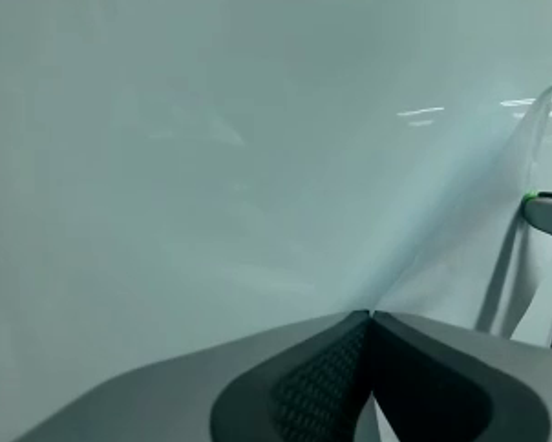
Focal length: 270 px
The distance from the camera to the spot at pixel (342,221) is 103 mm.
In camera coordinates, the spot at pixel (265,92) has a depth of 82 mm.
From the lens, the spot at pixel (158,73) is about 70 mm away.
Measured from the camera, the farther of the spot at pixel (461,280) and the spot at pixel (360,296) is the spot at pixel (461,280).
